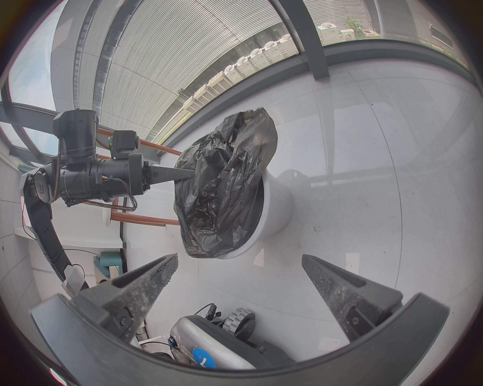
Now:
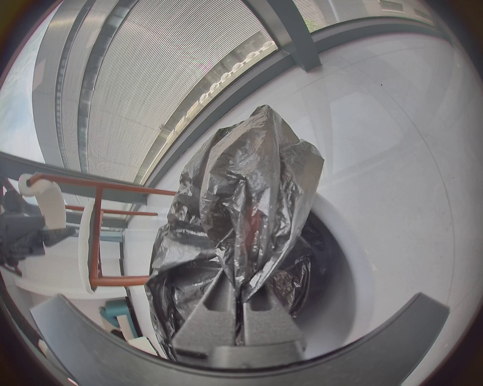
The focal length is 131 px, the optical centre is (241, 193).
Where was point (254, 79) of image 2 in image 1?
[272, 76]
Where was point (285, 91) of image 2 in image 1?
[293, 93]
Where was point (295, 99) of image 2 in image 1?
[298, 102]
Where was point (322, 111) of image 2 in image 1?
[314, 116]
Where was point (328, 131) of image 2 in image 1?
[312, 132]
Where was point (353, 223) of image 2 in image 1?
[310, 200]
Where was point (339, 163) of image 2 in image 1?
[312, 157]
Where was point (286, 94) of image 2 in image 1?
[293, 96]
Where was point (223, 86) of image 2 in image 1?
[246, 75]
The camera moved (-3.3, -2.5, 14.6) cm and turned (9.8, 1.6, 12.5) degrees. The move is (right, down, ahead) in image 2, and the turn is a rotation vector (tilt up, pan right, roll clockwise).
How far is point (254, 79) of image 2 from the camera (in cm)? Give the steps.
Same point in image 1: (272, 76)
Lens distortion: too large to triangulate
Depth ≈ 39.3 cm
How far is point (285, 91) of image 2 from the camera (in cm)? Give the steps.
Same point in image 1: (293, 93)
Lens distortion: too large to triangulate
Depth ≈ 35.3 cm
